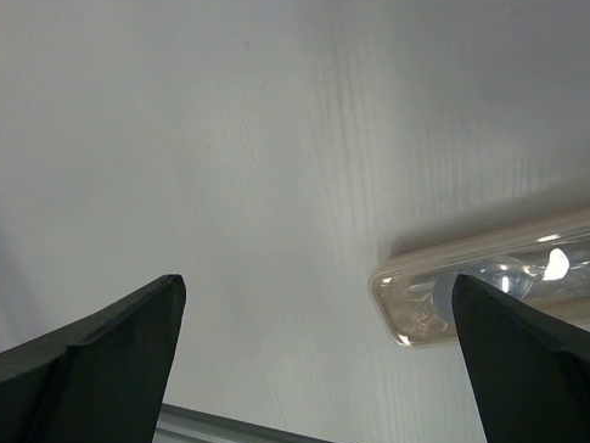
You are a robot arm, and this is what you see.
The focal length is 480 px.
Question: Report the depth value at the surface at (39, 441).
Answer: 3 inches.

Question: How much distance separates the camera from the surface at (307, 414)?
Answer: 14 inches.

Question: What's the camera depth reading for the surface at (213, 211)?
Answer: 12 inches.

